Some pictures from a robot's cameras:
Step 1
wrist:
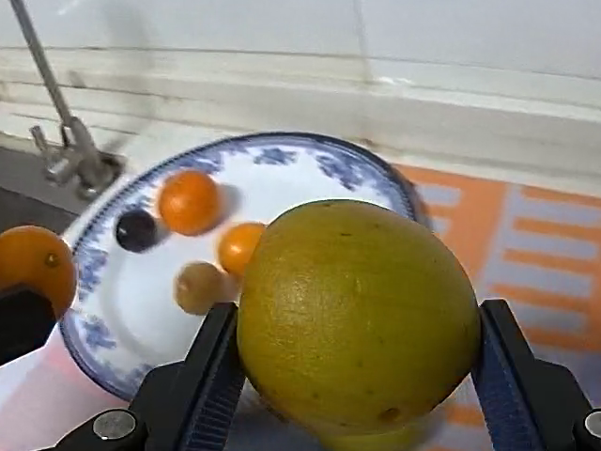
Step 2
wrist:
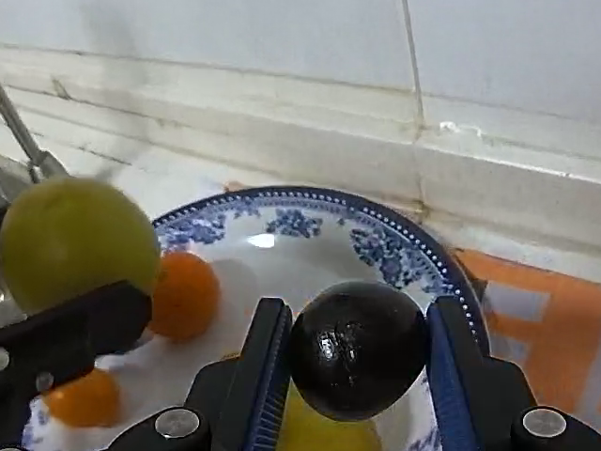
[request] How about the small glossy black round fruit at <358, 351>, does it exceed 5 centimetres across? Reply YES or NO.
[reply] NO
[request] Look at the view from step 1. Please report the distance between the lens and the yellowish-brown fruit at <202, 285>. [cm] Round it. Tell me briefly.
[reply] About 29 centimetres.
